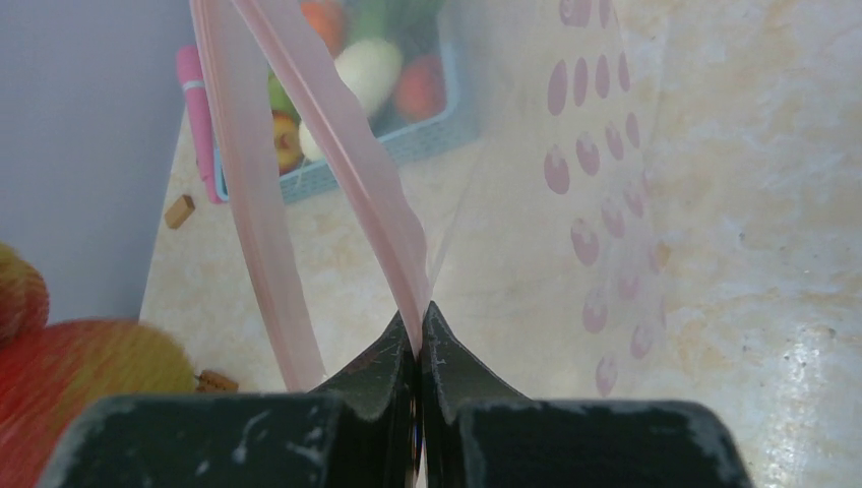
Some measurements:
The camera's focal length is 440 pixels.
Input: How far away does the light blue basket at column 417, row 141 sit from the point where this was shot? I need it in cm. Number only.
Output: 43.1
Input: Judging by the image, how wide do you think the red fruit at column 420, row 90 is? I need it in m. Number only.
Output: 0.047
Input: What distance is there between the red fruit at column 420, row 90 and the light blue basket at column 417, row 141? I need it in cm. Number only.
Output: 4.8
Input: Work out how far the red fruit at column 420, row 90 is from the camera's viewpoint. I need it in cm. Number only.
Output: 40.9
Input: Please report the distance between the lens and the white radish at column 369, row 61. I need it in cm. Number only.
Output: 37.8
